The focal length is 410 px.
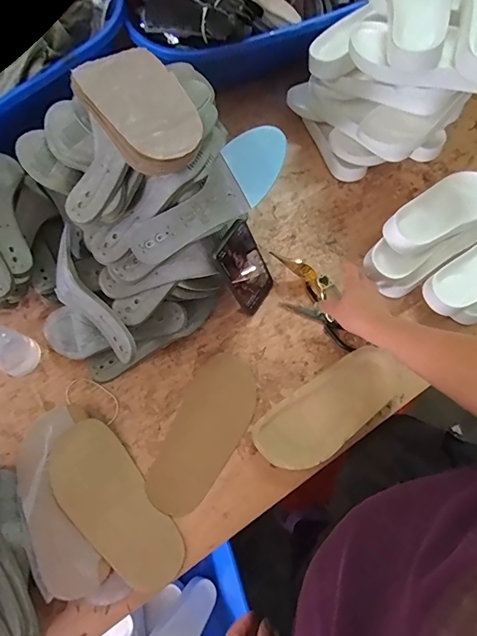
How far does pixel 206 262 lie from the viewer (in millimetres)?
603

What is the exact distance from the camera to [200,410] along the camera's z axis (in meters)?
0.649

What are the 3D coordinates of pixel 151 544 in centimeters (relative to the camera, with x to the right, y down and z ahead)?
(-12.2, 31.6, 57.3)

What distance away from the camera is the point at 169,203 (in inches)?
21.82

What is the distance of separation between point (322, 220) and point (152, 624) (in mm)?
967

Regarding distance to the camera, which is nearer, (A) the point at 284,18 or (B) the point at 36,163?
(B) the point at 36,163

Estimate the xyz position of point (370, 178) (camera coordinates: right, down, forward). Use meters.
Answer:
(0.257, -0.271, 0.797)

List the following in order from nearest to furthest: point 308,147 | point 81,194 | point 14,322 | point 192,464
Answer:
point 81,194, point 192,464, point 14,322, point 308,147

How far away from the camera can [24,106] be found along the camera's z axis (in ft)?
2.243

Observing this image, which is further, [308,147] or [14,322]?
[308,147]

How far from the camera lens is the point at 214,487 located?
0.609 metres

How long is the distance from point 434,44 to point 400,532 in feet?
2.015

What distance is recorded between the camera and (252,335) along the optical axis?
693 millimetres

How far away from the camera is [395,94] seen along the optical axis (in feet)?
2.156

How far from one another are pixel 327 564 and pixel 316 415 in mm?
287

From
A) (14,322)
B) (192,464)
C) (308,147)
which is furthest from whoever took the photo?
(308,147)

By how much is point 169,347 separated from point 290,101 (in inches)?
21.47

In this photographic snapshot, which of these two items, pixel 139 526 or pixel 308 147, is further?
pixel 308 147

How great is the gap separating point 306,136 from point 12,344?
0.675m

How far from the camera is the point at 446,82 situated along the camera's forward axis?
23.11 inches

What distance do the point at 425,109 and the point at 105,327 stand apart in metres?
0.604

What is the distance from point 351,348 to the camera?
678 mm

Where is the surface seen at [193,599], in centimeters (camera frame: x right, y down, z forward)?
(-10.6, 66.9, 97.4)
